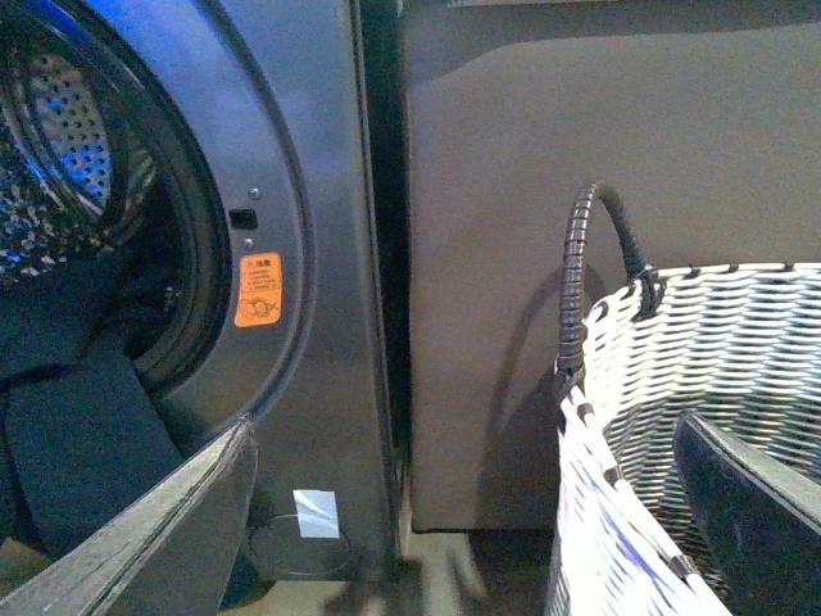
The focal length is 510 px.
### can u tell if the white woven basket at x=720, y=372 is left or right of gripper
Right.

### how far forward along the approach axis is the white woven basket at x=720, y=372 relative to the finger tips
~270 mm.

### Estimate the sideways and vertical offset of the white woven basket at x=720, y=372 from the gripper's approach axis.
252 mm to the right and 187 mm down.

